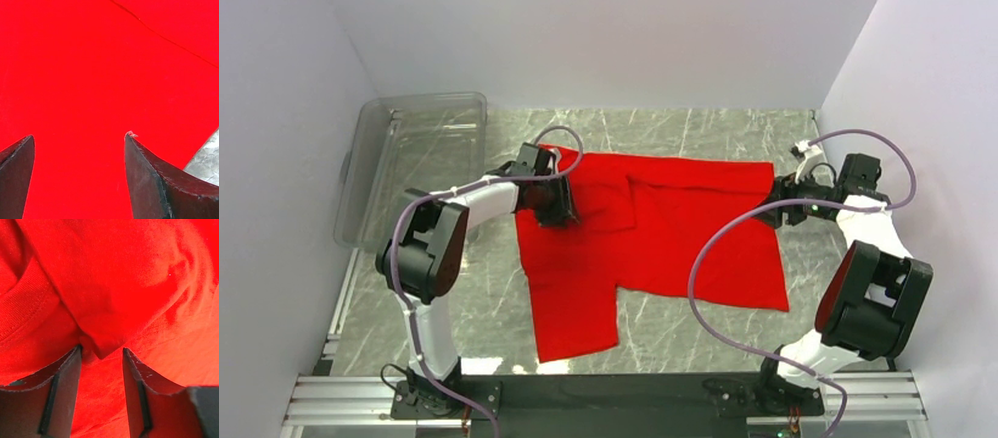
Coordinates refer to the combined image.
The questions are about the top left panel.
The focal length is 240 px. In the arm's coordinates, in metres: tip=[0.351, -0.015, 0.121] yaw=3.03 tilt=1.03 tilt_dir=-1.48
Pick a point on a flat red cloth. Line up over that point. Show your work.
Flat red cloth: pixel (70, 59)
Going straight down, the gripper lands at: (115, 142)
Gap right in the picture ≈ -0.052 m
Gap up in the picture ≈ 0.094 m
Picture right, in the arm's axes = (cos(yaw), sin(yaw)) = (cos(3.03), sin(3.03)) = (-0.994, 0.111)
Picture up, in the arm's axes = (-sin(yaw), cos(yaw)) = (-0.111, -0.994)
Move = gap right * picture right + gap up * picture up = -0.052 * (-0.994, 0.111) + 0.094 * (-0.111, -0.994) = (0.041, -0.099) m
New position = tip + move = (0.351, -0.015) + (0.041, -0.099) = (0.392, -0.114) m
Distance to move = sqrt(0.041^2 + (-0.099)^2) = 0.107 m
Lined up before moving (within 0.02 m)? 0.107 >= 0.02, so no
